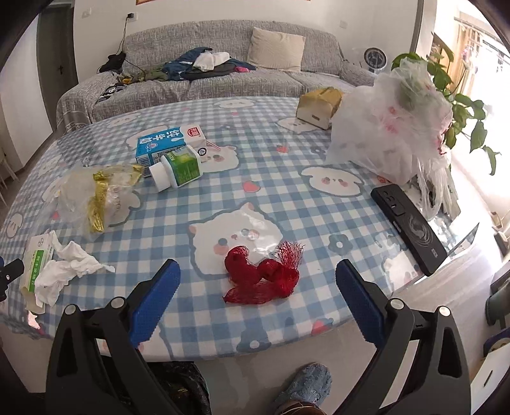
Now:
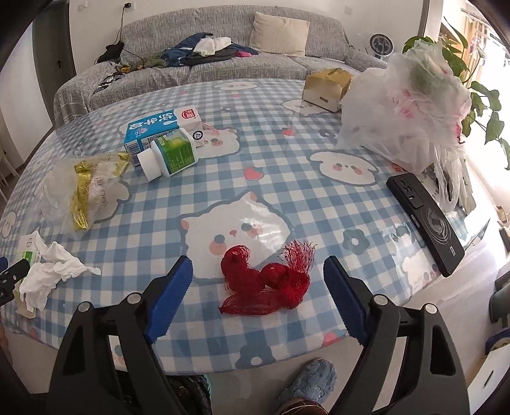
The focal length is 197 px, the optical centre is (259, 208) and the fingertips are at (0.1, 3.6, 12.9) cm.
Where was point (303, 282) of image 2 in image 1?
[294, 276]
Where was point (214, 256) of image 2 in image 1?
[218, 256]
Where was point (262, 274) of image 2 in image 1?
[258, 269]
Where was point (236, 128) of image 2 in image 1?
[235, 145]
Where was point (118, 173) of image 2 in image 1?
[132, 183]
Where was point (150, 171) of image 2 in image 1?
[161, 183]
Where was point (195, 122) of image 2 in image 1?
[199, 140]
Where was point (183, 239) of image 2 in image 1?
[191, 241]
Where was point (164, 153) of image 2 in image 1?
[174, 167]
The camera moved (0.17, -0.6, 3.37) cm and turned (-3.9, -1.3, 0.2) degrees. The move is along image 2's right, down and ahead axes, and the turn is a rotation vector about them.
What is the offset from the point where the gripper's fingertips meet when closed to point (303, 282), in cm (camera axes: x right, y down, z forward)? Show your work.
Same point in image 1: (294, 276)
Lens distortion: small
Without the rotation = (294, 276) rotated by (3.9, 1.3, -0.2) degrees = (298, 261)
Parallax in y = 261 − 282 = -21 px
Pixels from centre = 261 − 208 = 53 px
Depth = (focal length × move down − pixels from centre × move ahead) ÷ parallax = (197 × (-0.6) − 53 × 3.37) ÷ (-21) = (-118.2 − 178.61) ÷ (-21) = -296.81 ÷ (-21) = 14.1 cm
Right of the camera ≈ 3.4 cm
Down from the camera ≈ 5.7 cm
Offset = (right, down, depth) − fingertips = (3.4, 5.7, 14.1) − (0.1, 3.6, 12.9) = (3.3, 2.1, 1.2) cm
Between the fingers? no
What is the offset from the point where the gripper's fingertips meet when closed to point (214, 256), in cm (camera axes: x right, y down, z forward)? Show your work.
Same point in image 1: (218, 256)
Lens distortion: small
Without the rotation = (218, 256) rotated by (3.9, 1.3, -0.2) degrees = (223, 242)
Parallax in y = 242 − 256 = -14 px
Pixels from centre = 242 − 208 = 34 px
Depth = (focal length × move down − pixels from centre × move ahead) ÷ parallax = (197 × (-0.6) − 34 × 3.37) ÷ (-14) = (-118.2 − 114.58) ÷ (-14) = -232.78 ÷ (-14) = 16.6 cm
Right of the camera ≈ -4.0 cm
Down from the camera ≈ 4.2 cm
Offset = (right, down, depth) − fingertips = (-4.0, 4.2, 16.6) − (0.1, 3.6, 12.9) = (-4.1, 0.6, 3.7) cm
Between the fingers? no
